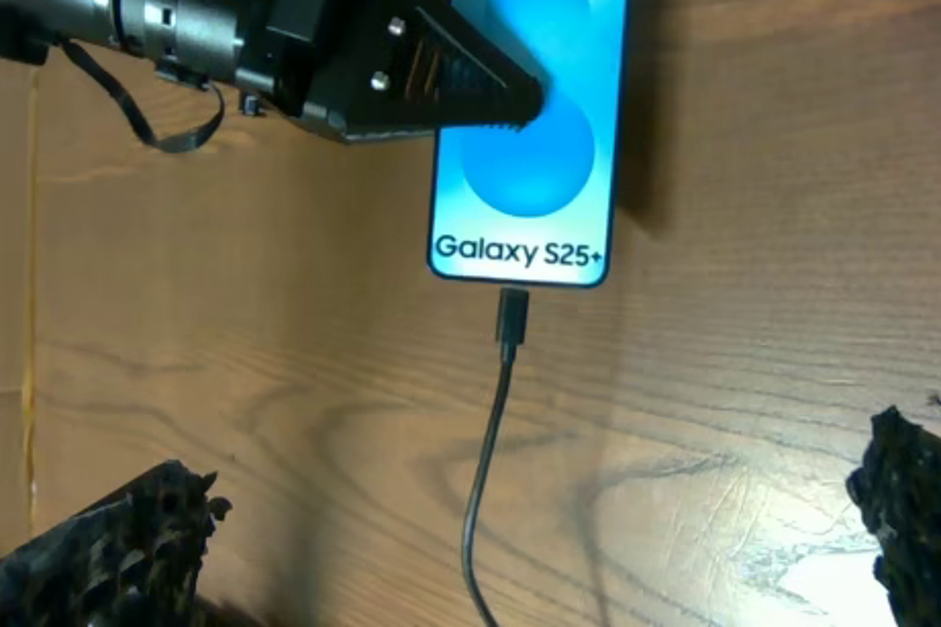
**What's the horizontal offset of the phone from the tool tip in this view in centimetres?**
right: 0.6

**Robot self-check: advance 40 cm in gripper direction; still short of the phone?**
no

